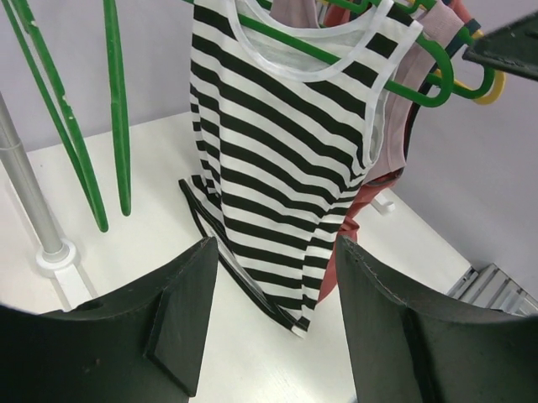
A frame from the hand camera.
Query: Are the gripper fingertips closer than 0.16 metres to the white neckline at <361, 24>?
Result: no
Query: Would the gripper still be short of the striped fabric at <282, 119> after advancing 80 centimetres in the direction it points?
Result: no
